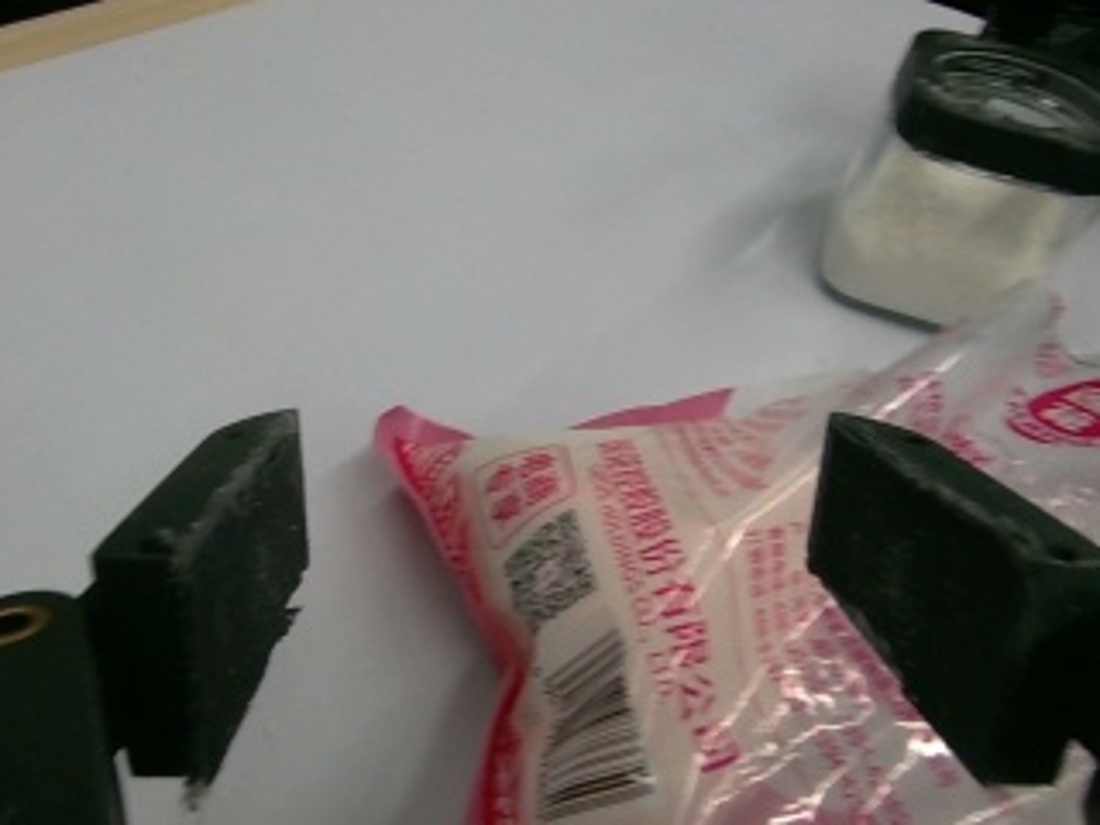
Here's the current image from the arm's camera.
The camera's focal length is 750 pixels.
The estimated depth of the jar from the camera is 235 mm.
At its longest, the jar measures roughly 102 mm.
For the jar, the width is 71 mm.
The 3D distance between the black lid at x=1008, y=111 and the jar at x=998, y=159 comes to 17 mm.
